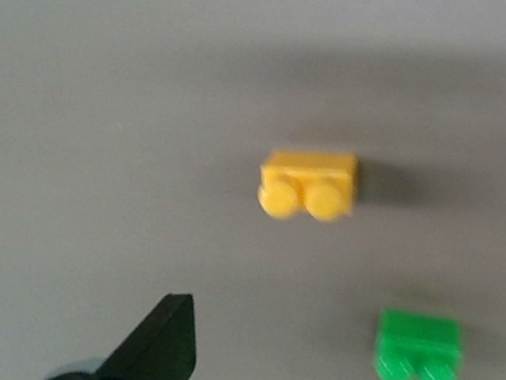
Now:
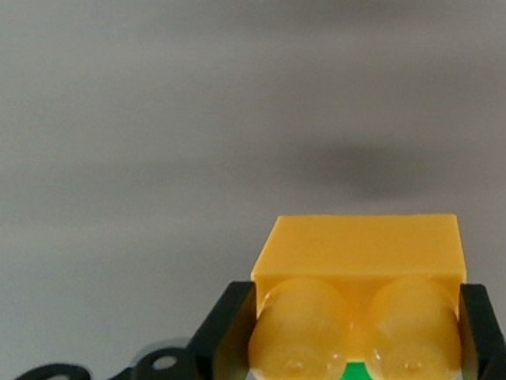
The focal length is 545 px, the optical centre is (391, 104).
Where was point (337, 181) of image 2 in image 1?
[403, 188]
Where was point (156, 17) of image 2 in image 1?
[301, 57]
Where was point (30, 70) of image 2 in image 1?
[211, 82]
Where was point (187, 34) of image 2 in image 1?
[319, 70]
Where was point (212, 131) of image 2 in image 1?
[323, 139]
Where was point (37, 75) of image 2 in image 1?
[215, 85]
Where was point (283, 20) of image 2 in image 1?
[385, 69]
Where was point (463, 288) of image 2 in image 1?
on the gripper
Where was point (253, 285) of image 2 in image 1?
on the gripper
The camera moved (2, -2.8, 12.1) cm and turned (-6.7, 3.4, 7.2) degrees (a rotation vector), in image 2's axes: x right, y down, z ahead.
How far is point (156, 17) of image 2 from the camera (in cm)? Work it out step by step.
In image 1: (301, 57)
Lens distortion: small
Corrected for the turn = (301, 57) rotated by (6.7, -3.4, -7.2) degrees = (256, 5)
Parallax in x = 256 − 156 = 100 px
Pixels from centre = 256 − 391 = -135 px
Depth = (focal length × move right − pixels from centre × move ahead) / parallax = (545 × 2 − (-135) × 12.1) / 100 = (1090 − (-1633.5)) / 100 = 2723.5 / 100 = 27.2 cm
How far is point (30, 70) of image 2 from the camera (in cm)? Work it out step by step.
In image 1: (211, 82)
Lens distortion: small
Corrected for the turn = (211, 82) rotated by (6.7, -3.4, -7.2) degrees = (167, 42)
Parallax in x = 167 − 30 = 137 px
Pixels from centre = 167 − 391 = -224 px
Depth = (focal length × move right − pixels from centre × move ahead) / parallax = (545 × 2 − (-224) × 12.1) / 137 = (1090 − (-2710.4)) / 137 = 3800.4 / 137 = 27.7 cm
